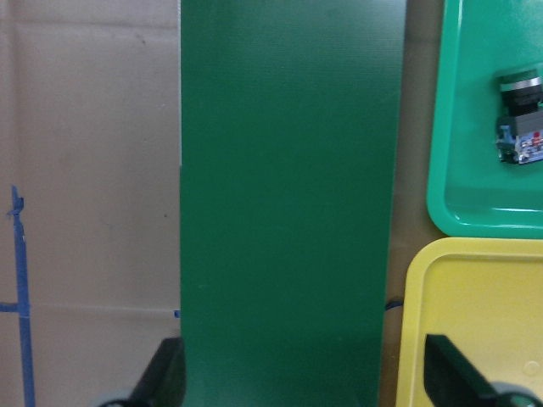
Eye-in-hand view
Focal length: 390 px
> what's the gap in depth from point (x=366, y=350) to point (x=502, y=155)
A: 4.5 cm
B: 2.5 cm
C: 1.4 cm
D: 0.8 cm
A
> is point (x=314, y=105) more distant from the lens than point (x=57, y=174)
A: Yes
B: No
B
> Give me the depth of point (x=42, y=253).
A: 16.2 cm
B: 35.2 cm
C: 3.5 cm
D: 7.5 cm
B
> How far is point (x=490, y=147) from where the picture was taken?
A: 33.9 cm
B: 53.3 cm
A
> 50 cm: is point (x=360, y=199) farther than that from the camera?
A: No
B: Yes
A
